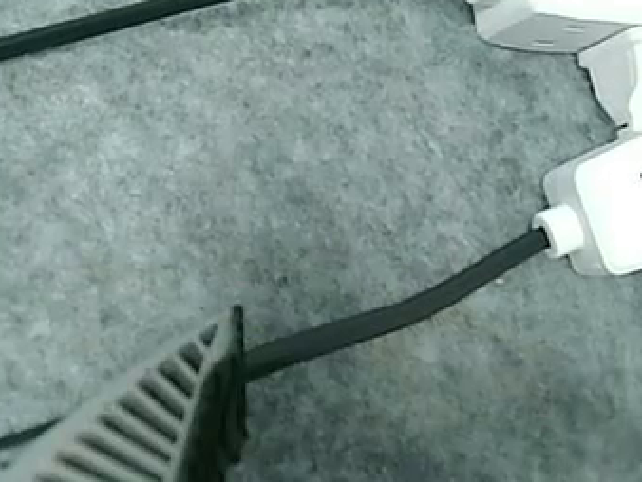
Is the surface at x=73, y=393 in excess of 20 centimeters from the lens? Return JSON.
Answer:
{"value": false}
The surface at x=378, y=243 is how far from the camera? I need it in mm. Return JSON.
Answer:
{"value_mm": 189}
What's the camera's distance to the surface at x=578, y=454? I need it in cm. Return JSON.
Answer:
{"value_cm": 19.3}
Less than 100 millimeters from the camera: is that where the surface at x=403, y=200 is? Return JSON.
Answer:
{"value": false}
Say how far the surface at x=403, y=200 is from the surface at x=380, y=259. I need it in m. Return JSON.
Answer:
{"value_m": 0.016}
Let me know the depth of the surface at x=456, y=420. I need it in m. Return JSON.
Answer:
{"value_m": 0.183}
